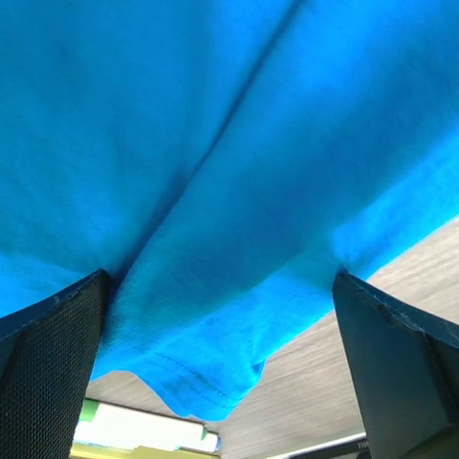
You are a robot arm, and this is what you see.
Query: The distance from the gripper fingertips to the cloth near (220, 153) is what, in cm? Round it.
Result: around 6 centimeters
